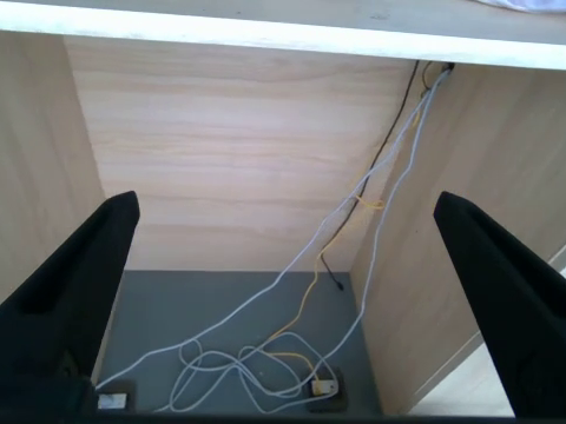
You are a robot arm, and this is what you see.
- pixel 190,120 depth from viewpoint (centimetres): 85.8
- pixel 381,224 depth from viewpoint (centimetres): 104.8
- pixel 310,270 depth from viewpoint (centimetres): 126.5
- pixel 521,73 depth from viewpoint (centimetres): 61.7
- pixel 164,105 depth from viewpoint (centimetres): 82.7
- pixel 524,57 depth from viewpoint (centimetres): 30.6
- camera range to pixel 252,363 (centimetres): 106.2
